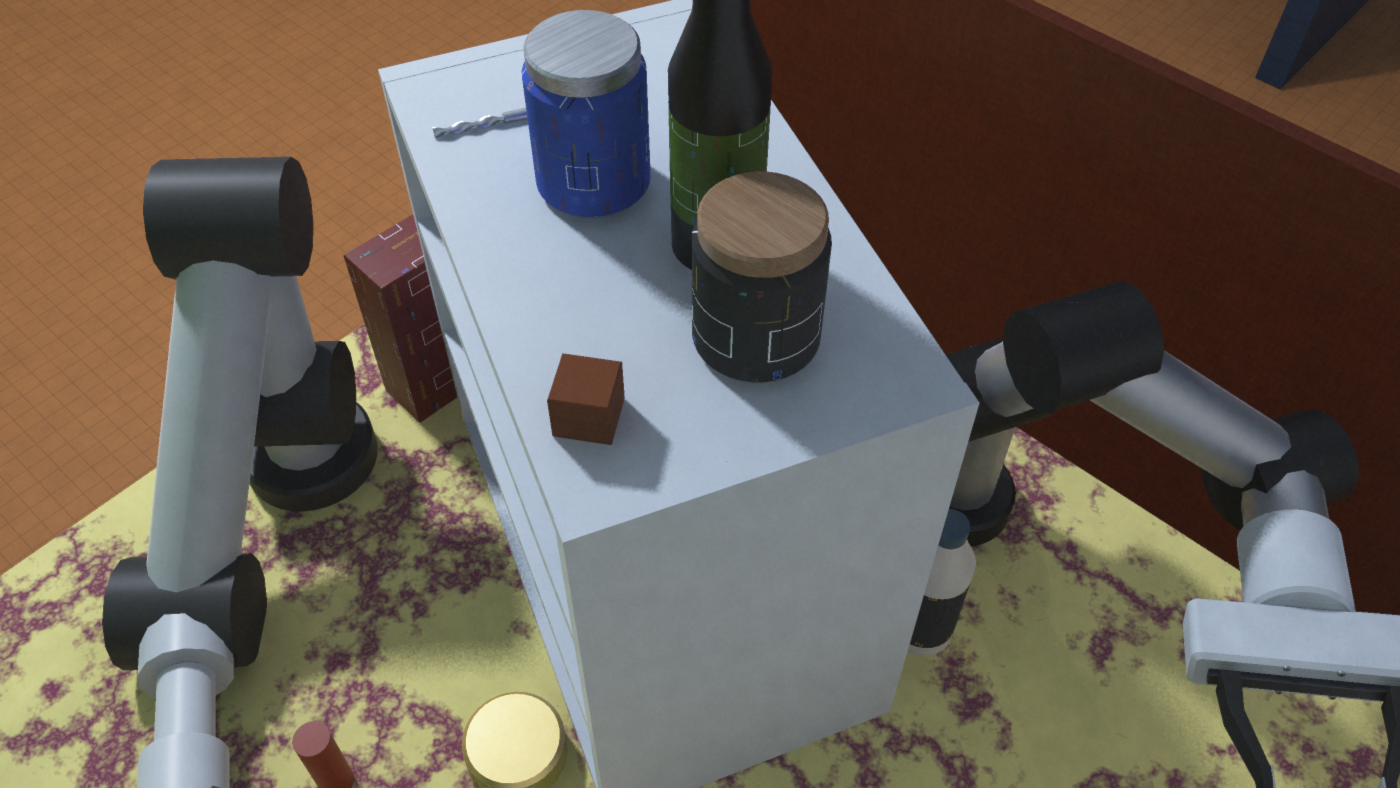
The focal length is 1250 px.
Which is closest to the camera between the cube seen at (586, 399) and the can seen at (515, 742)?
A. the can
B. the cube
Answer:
B
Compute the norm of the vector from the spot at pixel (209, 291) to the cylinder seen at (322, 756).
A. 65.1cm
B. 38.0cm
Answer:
B
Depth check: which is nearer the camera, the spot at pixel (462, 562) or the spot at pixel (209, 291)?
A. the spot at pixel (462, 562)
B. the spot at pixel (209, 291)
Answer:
B
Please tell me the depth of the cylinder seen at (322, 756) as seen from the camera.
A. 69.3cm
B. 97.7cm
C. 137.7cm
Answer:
B
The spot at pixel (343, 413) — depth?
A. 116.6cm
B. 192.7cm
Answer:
A
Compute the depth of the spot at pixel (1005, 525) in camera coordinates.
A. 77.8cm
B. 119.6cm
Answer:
B
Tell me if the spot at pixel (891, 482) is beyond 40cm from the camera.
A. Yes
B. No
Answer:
A
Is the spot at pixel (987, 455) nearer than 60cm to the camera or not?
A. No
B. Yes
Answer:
A
